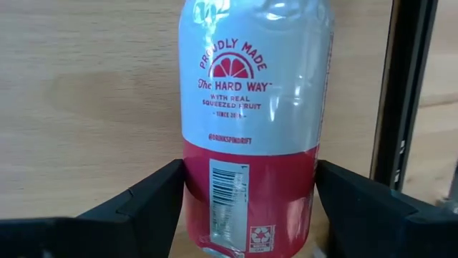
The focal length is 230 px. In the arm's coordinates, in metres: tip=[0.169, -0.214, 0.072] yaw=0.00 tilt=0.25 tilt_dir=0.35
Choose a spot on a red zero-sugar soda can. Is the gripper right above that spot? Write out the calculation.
Red zero-sugar soda can: pixel (256, 42)
Where the gripper would land: (255, 169)
Offset right in the image ~ -0.008 m
Offset up in the image ~ 0.053 m
Image right, in the arm's axes = (cos(yaw), sin(yaw)) = (cos(0.00), sin(0.00)) = (1.000, 0.000)
Image up, in the arm's axes = (-sin(yaw), cos(yaw)) = (0.000, 1.000)
Move = offset right * image right + offset up * image up = -0.008 * (1.000, 0.000) + 0.053 * (0.000, 1.000) = (-0.008, 0.053) m
Goal = tip + move = (0.169, -0.214) + (-0.008, 0.053) = (0.161, -0.161) m
Length of the move = sqrt((-0.008)**2 + 0.053**2) = 0.054 m
Lined up (within 0.02 m)? 0.054 >= 0.02, so no
